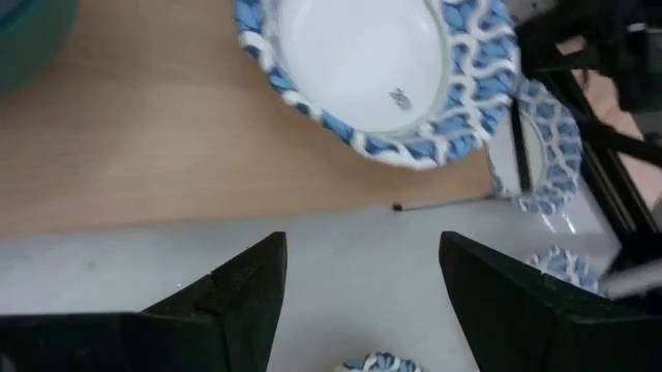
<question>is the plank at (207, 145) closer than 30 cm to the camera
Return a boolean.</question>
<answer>True</answer>
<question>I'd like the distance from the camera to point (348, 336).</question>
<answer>35.4 cm</answer>
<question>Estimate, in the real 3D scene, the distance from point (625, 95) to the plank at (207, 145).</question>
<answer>34.1 cm</answer>
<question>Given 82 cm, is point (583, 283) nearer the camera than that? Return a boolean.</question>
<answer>True</answer>
